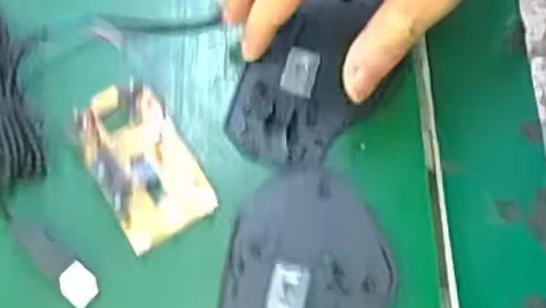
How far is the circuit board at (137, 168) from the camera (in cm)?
36.1
